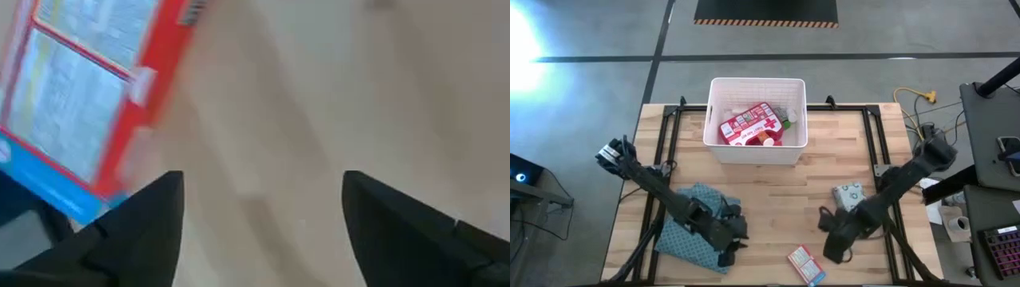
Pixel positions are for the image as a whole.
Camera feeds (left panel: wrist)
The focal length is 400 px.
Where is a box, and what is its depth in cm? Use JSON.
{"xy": [96, 51], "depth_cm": 16.9}
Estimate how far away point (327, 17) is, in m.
0.152
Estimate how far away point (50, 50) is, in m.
0.176
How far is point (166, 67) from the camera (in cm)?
16.8
